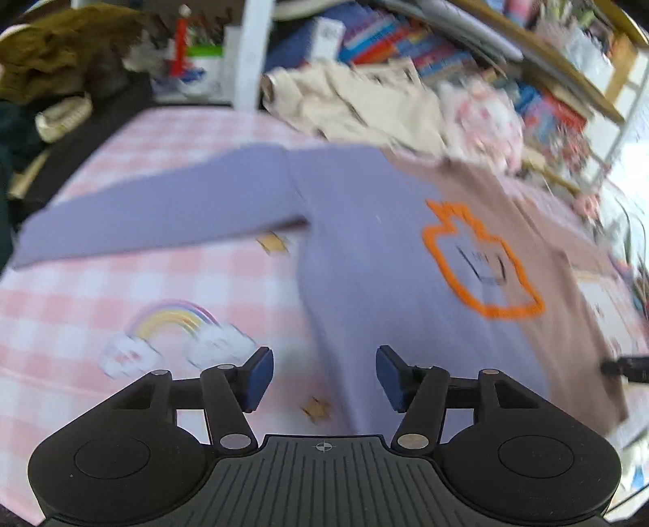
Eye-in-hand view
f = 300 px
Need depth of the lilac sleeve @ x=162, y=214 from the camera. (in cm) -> Roughly 24.2 cm
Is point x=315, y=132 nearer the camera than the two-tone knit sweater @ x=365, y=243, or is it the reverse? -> The two-tone knit sweater @ x=365, y=243
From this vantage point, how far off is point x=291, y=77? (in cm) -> Roughly 39.1 cm
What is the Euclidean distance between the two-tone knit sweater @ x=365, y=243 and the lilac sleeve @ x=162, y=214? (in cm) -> Roughly 18.6 cm
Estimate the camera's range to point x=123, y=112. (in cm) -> Roughly 33.9 cm
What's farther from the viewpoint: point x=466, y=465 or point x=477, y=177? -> Point x=477, y=177
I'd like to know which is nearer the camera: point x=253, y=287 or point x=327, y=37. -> Point x=253, y=287
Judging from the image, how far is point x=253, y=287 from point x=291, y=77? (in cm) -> Roughly 36.3 cm
